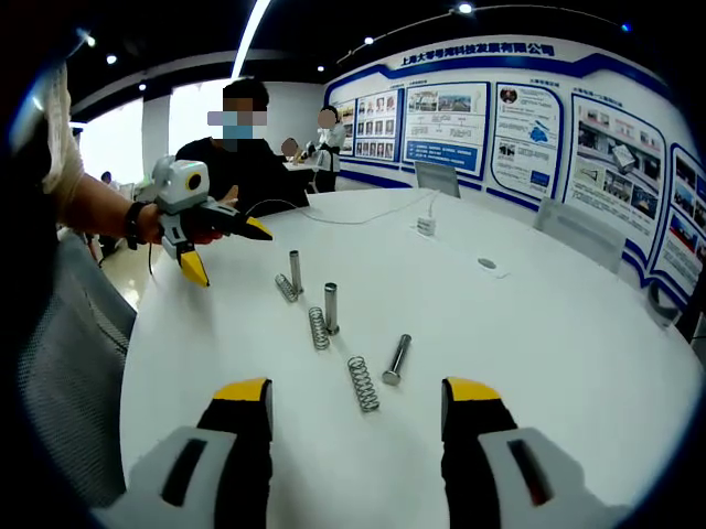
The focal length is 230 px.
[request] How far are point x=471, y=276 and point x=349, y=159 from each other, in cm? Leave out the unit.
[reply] 392.7
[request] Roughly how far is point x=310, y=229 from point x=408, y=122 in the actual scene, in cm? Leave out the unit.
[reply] 270.8
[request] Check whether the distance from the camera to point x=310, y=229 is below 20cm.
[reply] No.
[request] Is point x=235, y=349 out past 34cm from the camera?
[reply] No.
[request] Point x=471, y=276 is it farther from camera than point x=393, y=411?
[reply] Yes.
